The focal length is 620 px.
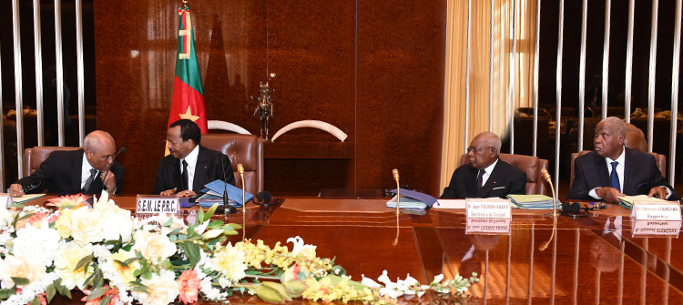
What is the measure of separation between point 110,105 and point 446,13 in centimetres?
348

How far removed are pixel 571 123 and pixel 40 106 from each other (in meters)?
5.13

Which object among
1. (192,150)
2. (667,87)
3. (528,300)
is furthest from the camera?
(667,87)

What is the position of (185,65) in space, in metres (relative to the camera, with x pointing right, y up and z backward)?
(-1.39, 0.78, -5.55)

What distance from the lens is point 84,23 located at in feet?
20.3

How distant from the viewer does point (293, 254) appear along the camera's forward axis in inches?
61.2

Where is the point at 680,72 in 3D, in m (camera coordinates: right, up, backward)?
(3.00, 0.71, -5.52)

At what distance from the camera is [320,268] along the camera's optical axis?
4.97 ft

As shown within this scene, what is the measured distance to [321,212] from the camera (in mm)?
2900

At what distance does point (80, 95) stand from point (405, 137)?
3.26m

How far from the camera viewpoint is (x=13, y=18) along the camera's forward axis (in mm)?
6000

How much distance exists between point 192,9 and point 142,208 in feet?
13.0

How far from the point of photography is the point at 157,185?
3.88 m

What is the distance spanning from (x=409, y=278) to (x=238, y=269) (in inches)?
16.4

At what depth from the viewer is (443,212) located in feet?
9.54

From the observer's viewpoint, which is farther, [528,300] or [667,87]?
[667,87]

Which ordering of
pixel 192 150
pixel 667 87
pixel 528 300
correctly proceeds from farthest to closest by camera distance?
pixel 667 87, pixel 192 150, pixel 528 300

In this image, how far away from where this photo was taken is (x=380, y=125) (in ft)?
20.4

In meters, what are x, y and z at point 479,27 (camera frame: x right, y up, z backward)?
(1.33, 1.20, -6.03)

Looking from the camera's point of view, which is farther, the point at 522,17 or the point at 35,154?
the point at 522,17

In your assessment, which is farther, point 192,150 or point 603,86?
point 603,86

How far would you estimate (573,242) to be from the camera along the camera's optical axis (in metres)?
2.19

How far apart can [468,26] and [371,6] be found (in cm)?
96
